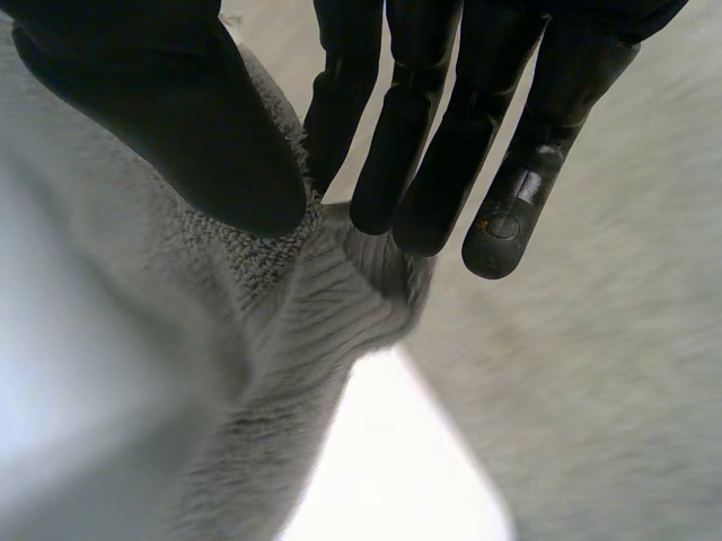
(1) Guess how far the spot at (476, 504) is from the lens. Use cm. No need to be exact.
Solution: 64
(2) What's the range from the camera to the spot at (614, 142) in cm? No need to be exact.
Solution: 58
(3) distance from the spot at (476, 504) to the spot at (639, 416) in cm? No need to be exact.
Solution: 26
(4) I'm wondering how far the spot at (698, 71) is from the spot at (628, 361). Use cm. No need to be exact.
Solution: 38
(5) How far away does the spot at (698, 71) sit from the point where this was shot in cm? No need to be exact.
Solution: 53
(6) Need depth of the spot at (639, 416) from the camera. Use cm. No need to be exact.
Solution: 60
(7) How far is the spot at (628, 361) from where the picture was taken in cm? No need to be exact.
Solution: 60
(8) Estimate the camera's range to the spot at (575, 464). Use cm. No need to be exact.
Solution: 65
